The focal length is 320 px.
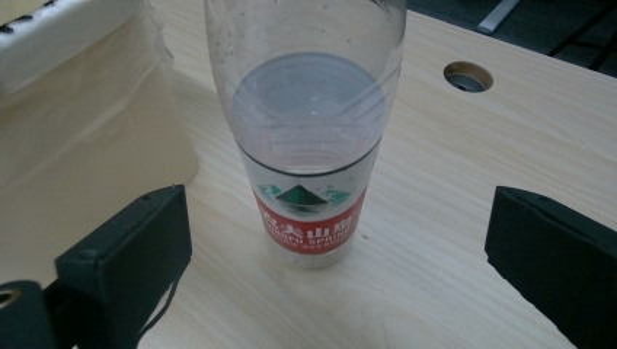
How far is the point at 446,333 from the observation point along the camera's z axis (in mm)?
190

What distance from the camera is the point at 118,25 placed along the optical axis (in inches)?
5.56

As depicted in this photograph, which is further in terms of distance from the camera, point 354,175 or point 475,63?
point 475,63

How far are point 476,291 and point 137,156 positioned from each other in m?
0.23

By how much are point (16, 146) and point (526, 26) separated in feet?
5.85

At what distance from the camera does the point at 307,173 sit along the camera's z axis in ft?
0.36

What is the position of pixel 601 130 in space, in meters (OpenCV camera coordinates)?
(0.264, -0.040, 0.282)

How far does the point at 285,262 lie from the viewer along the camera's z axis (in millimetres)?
215

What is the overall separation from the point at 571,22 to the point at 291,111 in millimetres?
1874

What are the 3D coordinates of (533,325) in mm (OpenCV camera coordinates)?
(138, 93, 192)

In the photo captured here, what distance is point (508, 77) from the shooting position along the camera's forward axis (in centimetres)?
32.2

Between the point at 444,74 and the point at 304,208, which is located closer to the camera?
the point at 304,208

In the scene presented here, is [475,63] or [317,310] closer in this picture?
[317,310]

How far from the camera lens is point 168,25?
0.38m

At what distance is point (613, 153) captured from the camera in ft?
0.88

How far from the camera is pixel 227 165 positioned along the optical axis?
0.860 feet

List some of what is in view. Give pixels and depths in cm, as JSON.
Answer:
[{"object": "bottle", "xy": [310, 146], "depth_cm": 10.4}]

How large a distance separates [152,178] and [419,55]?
29.3cm
